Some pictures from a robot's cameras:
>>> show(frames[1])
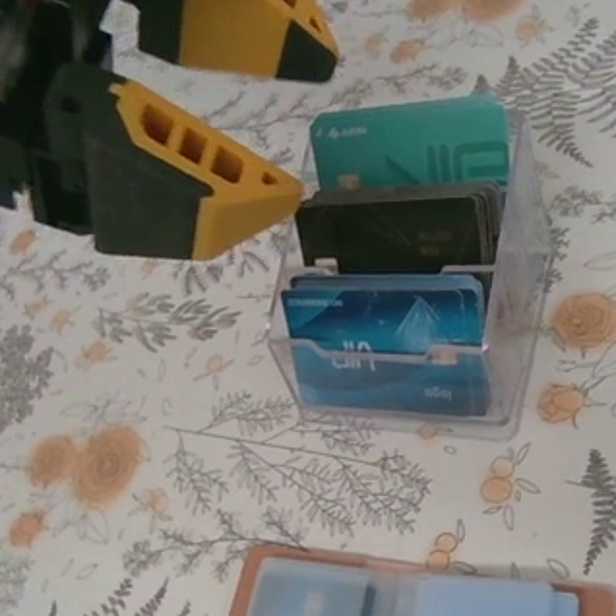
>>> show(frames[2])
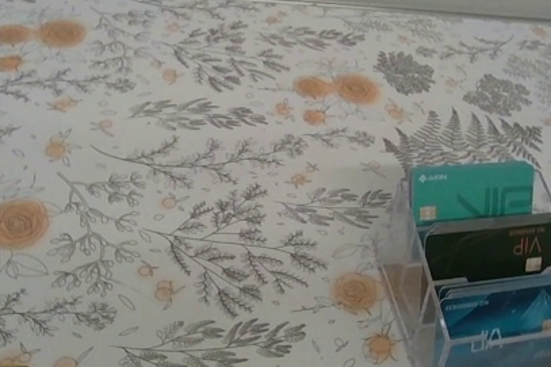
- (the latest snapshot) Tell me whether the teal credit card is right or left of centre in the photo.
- right
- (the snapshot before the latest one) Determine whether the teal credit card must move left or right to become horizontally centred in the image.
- left
